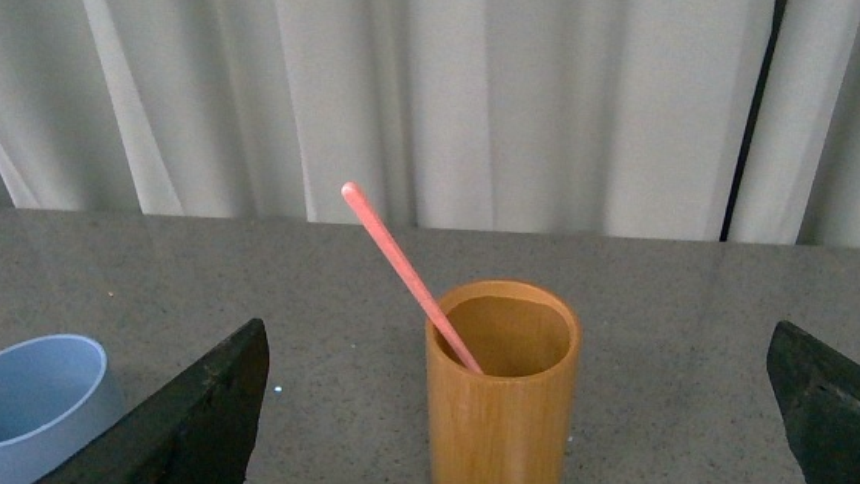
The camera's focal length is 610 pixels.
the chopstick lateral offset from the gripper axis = Left by 3.1 cm.
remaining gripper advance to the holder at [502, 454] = 13.1 cm.
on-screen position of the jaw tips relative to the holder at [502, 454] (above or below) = Above.
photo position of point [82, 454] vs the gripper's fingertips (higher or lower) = Lower.
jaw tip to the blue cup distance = 38.8 cm.
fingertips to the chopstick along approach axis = 17.3 cm.
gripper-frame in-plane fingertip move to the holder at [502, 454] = Right by 1.5 cm / down by 20.1 cm.
